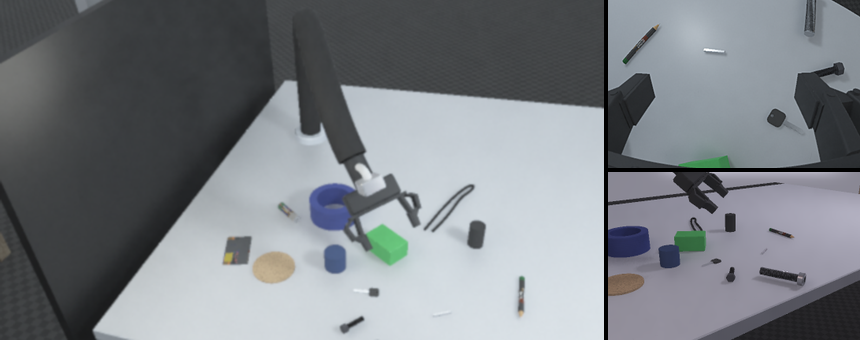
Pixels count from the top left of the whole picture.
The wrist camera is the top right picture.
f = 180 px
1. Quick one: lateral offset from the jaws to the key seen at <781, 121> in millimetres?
Something like 63 mm to the right.
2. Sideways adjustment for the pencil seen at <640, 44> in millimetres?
Just about 172 mm to the left.
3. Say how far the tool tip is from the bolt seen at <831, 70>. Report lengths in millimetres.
About 169 mm from the bolt seen at <831, 70>.
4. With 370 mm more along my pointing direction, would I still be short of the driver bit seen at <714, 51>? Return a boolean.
False
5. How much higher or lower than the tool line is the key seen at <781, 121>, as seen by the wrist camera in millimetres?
Target offset 92 mm down.
